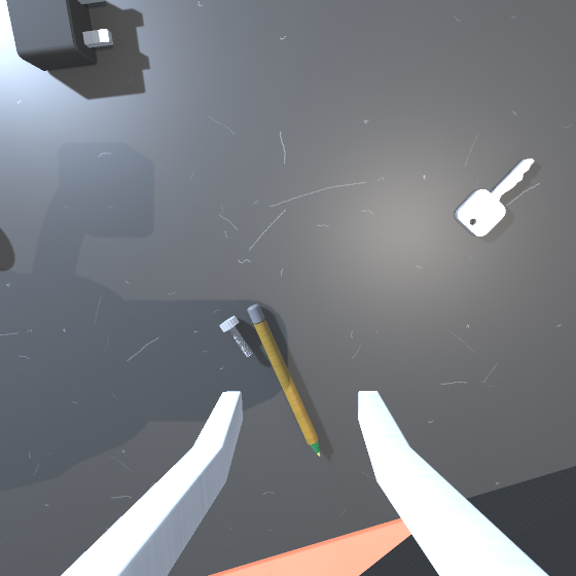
how far apart the plug located at (56, 33) and the key located at (489, 203)
[m] Number only. 0.259
how far apart the point at (481, 119) and the pen located at (284, 375)
[m] Number only. 0.195
how far apart the point at (136, 236) and the bolt located at (236, 333)
[m] Number only. 0.091
how far apart the point at (532, 227) and the point at (398, 199)
[m] Number only. 0.082
how far apart the point at (88, 12) and the point at (219, 3)
[m] Number only. 0.077
Check: the key located at (489, 203) nearer than 0.14 metres to camera? Reply YES or NO. NO
